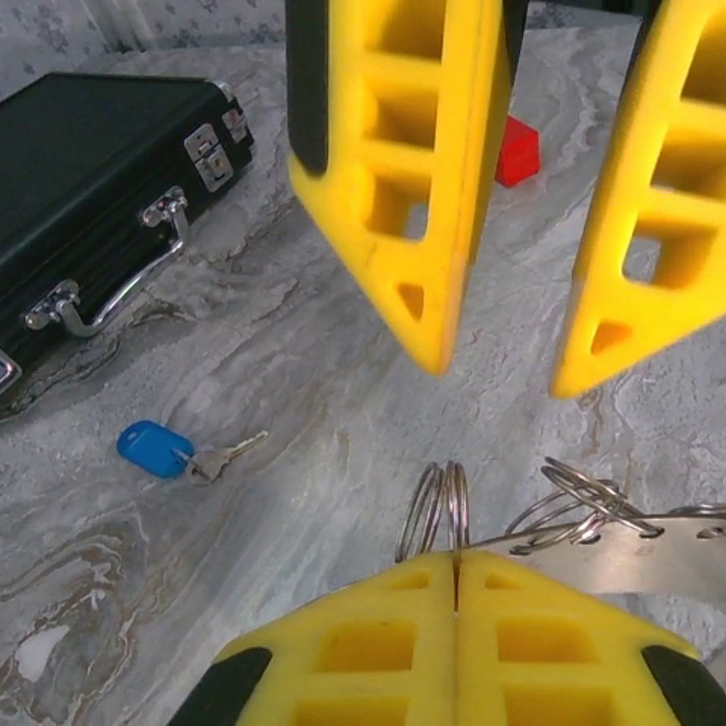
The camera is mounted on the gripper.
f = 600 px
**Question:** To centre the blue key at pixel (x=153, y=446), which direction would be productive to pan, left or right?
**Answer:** left

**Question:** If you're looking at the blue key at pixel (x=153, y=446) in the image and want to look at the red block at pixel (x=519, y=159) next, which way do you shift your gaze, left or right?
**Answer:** right

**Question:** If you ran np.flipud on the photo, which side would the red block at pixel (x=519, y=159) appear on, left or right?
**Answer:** right

